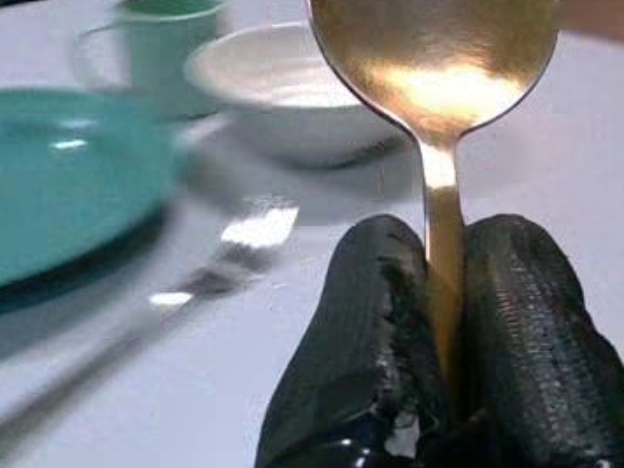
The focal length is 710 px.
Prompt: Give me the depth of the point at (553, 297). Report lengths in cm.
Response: ~7.2 centimetres

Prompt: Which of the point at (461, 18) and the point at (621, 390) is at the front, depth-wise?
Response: the point at (621, 390)

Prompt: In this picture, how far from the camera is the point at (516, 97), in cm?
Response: ~12.1 centimetres

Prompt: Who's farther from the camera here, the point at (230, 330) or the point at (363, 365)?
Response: the point at (230, 330)

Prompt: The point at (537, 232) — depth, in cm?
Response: ~9.2 centimetres

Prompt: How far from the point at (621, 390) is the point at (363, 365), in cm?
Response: ~2.3 centimetres

